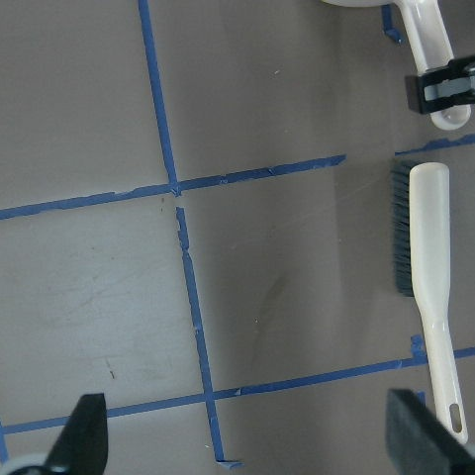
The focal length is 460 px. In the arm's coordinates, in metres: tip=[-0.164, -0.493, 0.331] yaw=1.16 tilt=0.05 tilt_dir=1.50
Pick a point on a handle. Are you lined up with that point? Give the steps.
Handle: pixel (424, 22)
Where the gripper would land: (207, 262)
Offset right in the image ≈ 0.205 m
Offset up in the image ≈ 0.229 m
Image right, in the arm's axes = (cos(yaw), sin(yaw)) = (cos(1.16), sin(1.16)) = (0.399, 0.917)
Image up, in the arm's axes = (-sin(yaw), cos(yaw)) = (-0.917, 0.399)
Move = offset right × image right + offset up × image up = 0.205 × (0.399, 0.917) + 0.229 × (-0.917, 0.399) = (-0.128, 0.279) m
New position = tip + move = (-0.164, -0.493) + (-0.128, 0.279) = (-0.292, -0.214) m
Distance to move = √((-0.128)² + 0.279²) = 0.307 m
Lined up (within 0.02 m)? 0.307 ≥ 0.02, so no
